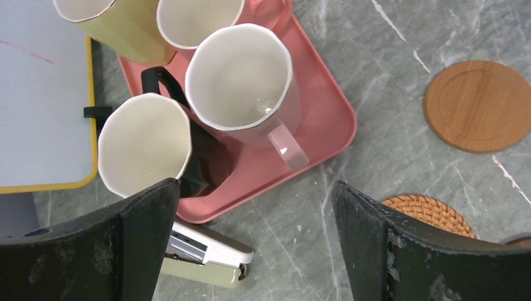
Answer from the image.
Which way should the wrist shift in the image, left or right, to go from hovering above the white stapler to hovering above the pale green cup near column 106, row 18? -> left
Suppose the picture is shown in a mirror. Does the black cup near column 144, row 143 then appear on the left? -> no
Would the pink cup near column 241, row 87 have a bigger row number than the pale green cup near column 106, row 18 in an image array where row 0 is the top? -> yes
